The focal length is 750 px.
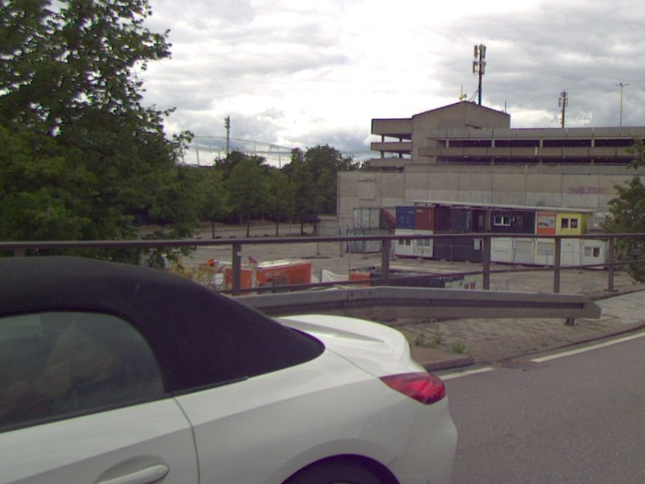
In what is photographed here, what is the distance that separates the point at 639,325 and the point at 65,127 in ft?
43.2

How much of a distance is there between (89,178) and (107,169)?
1.22 meters

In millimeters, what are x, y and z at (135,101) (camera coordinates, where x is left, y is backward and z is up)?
(4835, -19888, 3542)

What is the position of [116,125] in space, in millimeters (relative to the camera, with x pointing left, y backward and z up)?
(4979, -18705, 2762)

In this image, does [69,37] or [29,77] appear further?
[69,37]

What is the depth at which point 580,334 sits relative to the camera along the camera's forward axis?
899 cm

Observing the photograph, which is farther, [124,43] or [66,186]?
[124,43]

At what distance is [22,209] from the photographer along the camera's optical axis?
14761 mm

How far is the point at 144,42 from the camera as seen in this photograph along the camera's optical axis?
59.2 ft

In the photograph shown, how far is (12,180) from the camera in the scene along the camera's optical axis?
18324 mm

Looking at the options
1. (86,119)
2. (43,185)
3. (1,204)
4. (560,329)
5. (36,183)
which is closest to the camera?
(560,329)

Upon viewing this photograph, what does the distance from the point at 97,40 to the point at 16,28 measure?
2448 mm

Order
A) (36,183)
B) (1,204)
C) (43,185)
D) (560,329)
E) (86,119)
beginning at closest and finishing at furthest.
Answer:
1. (560,329)
2. (1,204)
3. (43,185)
4. (36,183)
5. (86,119)

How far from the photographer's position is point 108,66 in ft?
57.9

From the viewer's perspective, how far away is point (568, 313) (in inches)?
372

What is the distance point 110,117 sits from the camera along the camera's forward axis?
745 inches

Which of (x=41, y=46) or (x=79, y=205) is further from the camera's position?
(x=41, y=46)

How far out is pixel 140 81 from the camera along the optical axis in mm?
17759

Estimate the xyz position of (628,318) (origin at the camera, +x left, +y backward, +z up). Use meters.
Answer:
(-4.39, -10.40, -1.06)

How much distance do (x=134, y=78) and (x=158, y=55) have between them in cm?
119

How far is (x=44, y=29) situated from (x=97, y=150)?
3600 mm

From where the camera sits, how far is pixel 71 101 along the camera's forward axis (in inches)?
689

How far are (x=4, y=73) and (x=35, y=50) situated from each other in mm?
1613
